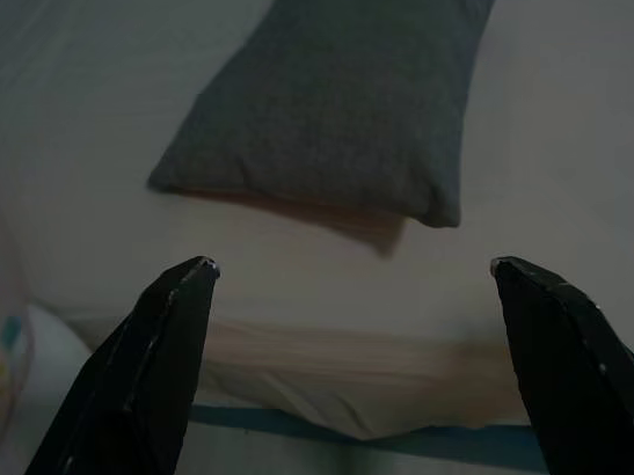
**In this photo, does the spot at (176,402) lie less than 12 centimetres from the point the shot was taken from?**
yes

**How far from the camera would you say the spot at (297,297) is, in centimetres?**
Depth: 40.8 centimetres.

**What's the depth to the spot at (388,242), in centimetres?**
Approximately 43.4 centimetres.

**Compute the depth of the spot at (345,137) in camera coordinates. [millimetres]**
It's about 368 millimetres away.

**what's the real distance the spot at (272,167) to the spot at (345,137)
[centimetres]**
That's roughly 6.3 centimetres.

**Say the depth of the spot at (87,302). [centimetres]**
Looks like 40.2 centimetres.

